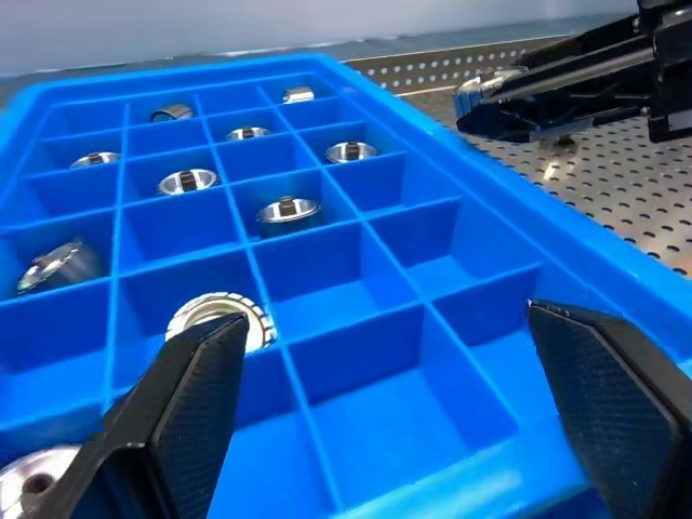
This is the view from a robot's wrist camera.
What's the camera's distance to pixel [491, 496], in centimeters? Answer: 8.5
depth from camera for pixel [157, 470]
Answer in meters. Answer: 0.061
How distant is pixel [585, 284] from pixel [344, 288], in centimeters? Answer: 10.4
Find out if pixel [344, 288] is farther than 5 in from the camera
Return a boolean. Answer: true
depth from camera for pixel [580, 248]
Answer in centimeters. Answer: 14.4
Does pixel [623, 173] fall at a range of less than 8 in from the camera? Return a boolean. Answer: false
